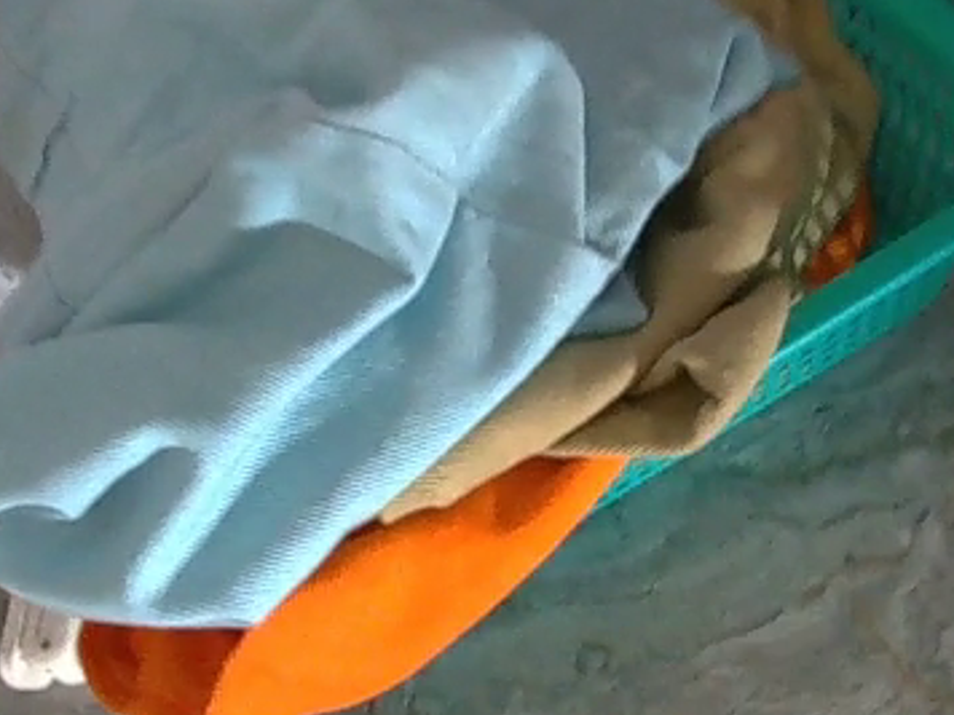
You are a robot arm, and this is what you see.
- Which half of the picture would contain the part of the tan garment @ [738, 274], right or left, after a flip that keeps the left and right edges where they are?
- Right
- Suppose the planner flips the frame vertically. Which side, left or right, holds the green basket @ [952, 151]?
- Right
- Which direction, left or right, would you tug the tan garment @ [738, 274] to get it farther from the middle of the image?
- Right
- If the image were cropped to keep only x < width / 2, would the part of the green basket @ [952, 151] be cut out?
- Yes
